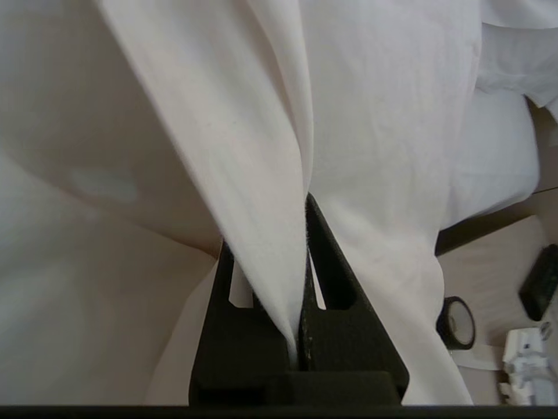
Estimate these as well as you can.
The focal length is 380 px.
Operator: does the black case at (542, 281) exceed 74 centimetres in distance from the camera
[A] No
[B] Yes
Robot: [A]
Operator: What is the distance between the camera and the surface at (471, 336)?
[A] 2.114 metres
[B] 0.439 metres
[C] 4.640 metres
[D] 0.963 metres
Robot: [B]
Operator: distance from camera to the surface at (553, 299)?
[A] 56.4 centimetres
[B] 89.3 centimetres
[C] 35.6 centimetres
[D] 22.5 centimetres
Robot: [A]
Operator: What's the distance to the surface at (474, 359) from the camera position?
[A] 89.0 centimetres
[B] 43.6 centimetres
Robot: [B]
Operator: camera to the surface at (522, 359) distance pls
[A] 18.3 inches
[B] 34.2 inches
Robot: [A]
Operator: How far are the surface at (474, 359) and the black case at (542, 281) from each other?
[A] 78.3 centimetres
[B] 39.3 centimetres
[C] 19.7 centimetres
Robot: [C]
